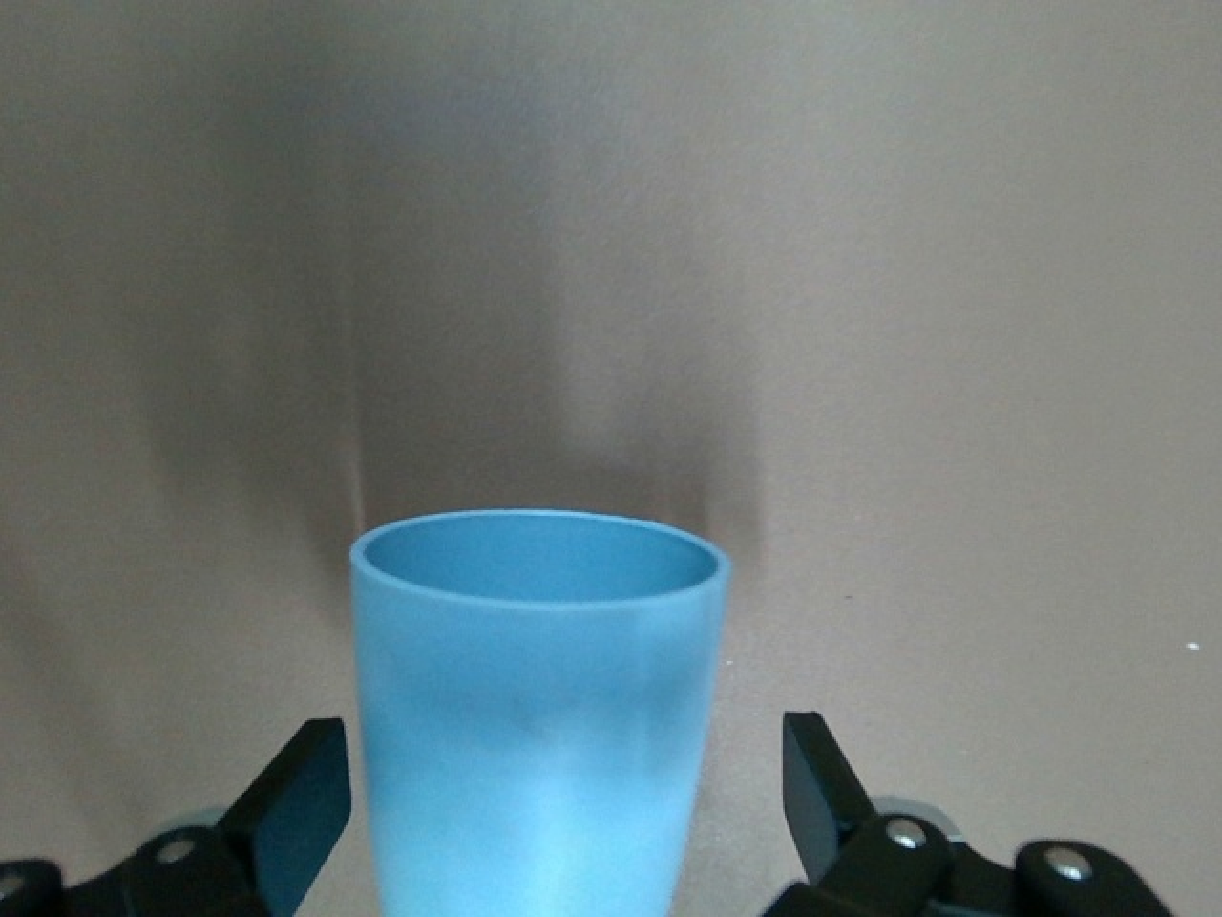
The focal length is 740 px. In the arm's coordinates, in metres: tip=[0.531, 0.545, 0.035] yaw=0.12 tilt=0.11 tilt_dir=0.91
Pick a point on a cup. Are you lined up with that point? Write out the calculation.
Cup: pixel (537, 726)
Spot straight below the gripper: (567, 730)
Offset right in the image ≈ -0.006 m
Offset up in the image ≈ 0.017 m
Image right, in the arm's axes = (cos(yaw), sin(yaw)) = (cos(0.12), sin(0.12)) = (0.993, 0.120)
Image up, in the arm's axes = (-sin(yaw), cos(yaw)) = (-0.120, 0.993)
Move = offset right × image right + offset up × image up = -0.006 × (0.993, 0.120) + 0.017 × (-0.120, 0.993) = (-0.008, 0.016) m
Target = tip + move = (0.531, 0.545) + (-0.008, 0.016) = (0.523, 0.561) m
Length of the move = √((-0.008)² + 0.016²) = 0.018 m
Lined up (within 0.02 m)? 0.018 < 0.02, so yes
